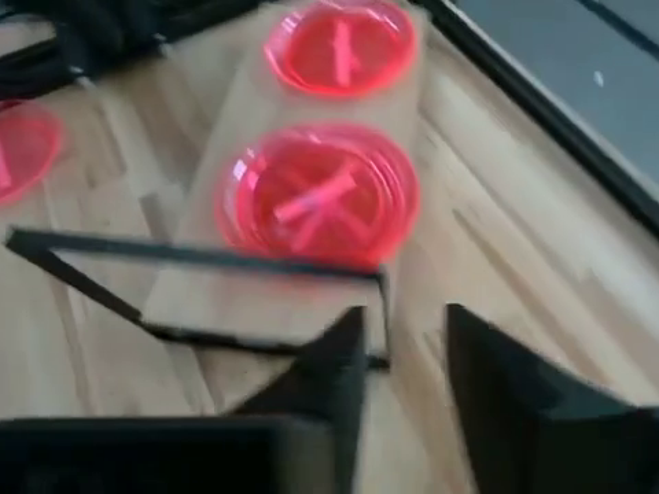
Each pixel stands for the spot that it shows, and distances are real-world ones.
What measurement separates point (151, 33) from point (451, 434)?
1.881 feet

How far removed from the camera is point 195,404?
372 mm

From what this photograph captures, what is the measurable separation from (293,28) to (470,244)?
0.31 m

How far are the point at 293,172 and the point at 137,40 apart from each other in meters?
0.33

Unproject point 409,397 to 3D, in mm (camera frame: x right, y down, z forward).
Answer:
(65, 120, 351)

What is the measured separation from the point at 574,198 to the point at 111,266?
0.45m

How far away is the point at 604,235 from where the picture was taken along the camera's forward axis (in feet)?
1.29

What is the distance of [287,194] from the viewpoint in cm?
40.1

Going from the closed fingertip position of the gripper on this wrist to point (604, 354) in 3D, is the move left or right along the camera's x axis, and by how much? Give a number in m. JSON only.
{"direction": "right", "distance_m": 0.204}

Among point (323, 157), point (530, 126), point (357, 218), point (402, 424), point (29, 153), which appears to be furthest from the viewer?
point (29, 153)

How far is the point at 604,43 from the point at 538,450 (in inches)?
86.15

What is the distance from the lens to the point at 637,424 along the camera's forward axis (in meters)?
0.04

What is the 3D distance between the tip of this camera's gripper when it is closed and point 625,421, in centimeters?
6.7

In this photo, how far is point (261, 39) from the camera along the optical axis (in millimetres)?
511

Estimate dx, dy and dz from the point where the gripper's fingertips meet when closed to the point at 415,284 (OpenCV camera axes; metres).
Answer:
(0.058, 0.015, 0.288)

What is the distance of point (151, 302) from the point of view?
369 mm

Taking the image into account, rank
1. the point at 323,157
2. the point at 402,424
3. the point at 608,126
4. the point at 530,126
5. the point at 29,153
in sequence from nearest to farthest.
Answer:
the point at 402,424
the point at 323,157
the point at 530,126
the point at 29,153
the point at 608,126

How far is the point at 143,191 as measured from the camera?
0.49 meters

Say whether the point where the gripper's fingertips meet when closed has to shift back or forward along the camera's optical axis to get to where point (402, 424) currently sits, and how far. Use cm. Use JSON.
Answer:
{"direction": "forward", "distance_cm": 23.4}

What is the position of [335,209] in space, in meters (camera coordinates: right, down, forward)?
(0.006, -0.033, 0.388)

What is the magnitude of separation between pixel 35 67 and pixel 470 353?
68.0 centimetres

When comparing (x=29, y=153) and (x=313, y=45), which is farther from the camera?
(x=29, y=153)

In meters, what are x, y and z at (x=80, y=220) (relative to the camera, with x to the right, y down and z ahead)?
(-0.256, -0.028, 0.480)

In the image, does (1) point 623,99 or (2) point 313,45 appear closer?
(2) point 313,45

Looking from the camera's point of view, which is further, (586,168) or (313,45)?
(313,45)

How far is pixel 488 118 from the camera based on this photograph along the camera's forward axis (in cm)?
47.5

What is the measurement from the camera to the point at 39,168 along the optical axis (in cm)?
52.1
